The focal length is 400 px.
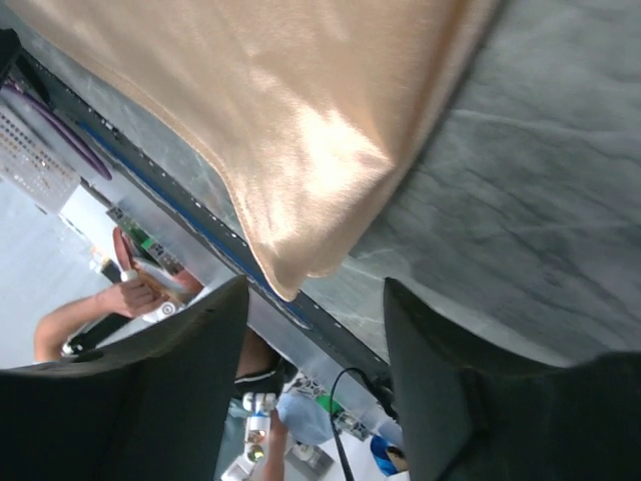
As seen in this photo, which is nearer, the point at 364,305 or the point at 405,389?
the point at 405,389

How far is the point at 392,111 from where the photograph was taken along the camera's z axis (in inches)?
3.62

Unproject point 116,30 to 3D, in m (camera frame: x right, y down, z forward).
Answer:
(-0.090, -0.088, 0.166)

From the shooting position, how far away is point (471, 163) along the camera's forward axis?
3.60 inches

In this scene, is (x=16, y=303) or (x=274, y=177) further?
(x=16, y=303)

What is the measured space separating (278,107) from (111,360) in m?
0.085

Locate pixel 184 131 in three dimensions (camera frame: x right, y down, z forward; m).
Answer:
(-0.071, -0.053, 0.194)

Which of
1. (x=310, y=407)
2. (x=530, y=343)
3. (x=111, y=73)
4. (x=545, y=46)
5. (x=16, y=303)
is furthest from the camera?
(x=16, y=303)

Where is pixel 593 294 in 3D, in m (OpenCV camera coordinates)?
(0.065, 0.014, 0.096)

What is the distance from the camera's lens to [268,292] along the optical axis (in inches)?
13.91

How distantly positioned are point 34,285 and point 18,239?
1.045 feet

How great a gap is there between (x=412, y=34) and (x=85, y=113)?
0.355 m

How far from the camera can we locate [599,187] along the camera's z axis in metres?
0.074

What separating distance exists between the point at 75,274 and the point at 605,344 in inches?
115.83

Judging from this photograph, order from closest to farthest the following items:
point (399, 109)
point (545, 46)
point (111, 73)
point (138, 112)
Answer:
point (545, 46), point (399, 109), point (111, 73), point (138, 112)

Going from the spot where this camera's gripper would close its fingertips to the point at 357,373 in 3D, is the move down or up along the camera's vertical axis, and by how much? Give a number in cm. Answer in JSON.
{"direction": "down", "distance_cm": 9.8}

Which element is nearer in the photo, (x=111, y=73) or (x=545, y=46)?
(x=545, y=46)

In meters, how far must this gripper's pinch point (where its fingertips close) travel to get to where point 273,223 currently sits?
0.028

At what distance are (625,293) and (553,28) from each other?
62mm

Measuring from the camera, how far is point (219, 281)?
0.566m

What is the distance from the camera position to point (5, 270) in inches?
97.01

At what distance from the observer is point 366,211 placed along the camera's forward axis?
0.394ft

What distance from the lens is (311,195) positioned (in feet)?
0.416

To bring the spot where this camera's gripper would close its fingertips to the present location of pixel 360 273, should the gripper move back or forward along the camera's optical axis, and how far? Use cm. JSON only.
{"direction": "forward", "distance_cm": 3.9}

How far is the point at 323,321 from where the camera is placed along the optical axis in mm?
310

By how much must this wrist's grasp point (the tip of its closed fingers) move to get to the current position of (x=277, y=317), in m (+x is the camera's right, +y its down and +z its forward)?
(-0.051, 0.069, 0.287)

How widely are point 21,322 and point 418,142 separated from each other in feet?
10.020
